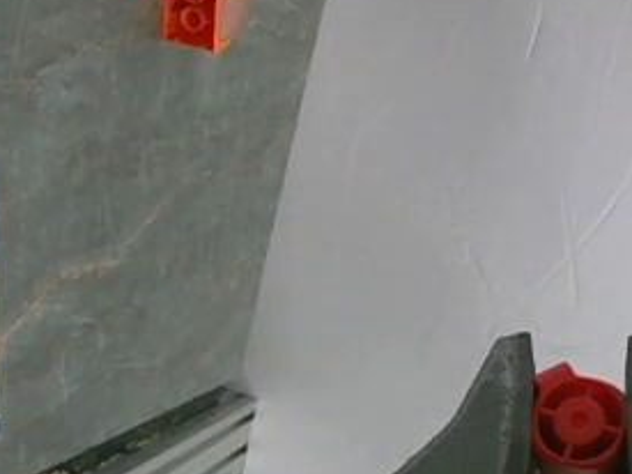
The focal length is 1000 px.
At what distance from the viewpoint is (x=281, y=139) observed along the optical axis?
2.656ft

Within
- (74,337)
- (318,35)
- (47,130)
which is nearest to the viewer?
(47,130)

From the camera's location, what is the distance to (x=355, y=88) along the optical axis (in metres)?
0.854

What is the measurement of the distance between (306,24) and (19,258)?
33.7cm

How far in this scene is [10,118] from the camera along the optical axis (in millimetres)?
501

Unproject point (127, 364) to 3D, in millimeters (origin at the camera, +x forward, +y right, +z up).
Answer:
(676, -111, -79)

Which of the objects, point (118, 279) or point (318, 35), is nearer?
point (118, 279)

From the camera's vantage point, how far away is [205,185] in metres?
0.709

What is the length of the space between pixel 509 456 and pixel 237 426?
0.800 m

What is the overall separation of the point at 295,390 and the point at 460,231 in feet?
0.664

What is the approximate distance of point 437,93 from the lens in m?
0.832

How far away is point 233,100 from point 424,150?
0.191 m

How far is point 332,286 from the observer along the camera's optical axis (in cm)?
88.0

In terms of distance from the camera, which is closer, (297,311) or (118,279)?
(118,279)

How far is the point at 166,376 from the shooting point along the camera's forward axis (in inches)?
28.86

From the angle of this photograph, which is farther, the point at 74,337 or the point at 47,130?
the point at 74,337

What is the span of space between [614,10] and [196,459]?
0.481m

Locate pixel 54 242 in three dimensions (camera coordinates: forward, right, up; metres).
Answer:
(0.563, -0.127, -0.003)

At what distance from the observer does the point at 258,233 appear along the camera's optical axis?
82.1 cm

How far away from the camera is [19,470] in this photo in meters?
0.593

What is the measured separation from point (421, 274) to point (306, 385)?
142 mm

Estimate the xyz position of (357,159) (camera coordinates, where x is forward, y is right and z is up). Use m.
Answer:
(0.860, 0.037, 0.065)

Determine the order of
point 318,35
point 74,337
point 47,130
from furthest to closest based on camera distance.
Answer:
point 318,35 → point 74,337 → point 47,130
